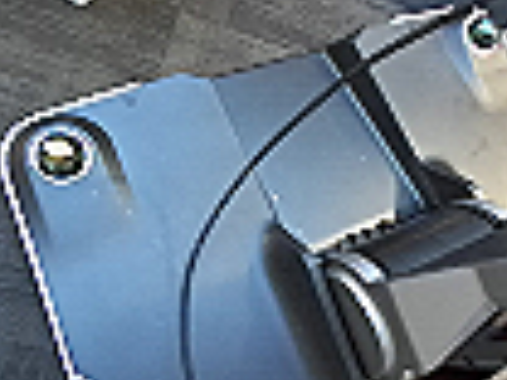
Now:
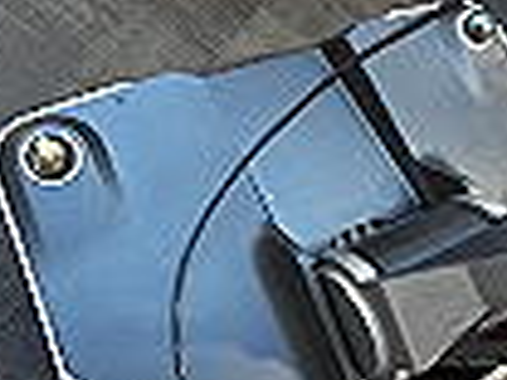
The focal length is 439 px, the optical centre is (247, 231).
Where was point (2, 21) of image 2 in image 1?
out of view
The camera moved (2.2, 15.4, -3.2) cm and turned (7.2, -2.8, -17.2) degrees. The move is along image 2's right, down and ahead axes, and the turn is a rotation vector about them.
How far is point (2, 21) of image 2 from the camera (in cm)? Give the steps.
Match in image 1: out of view, so can't triangulate
Estimated depth ≈ 67.3 cm
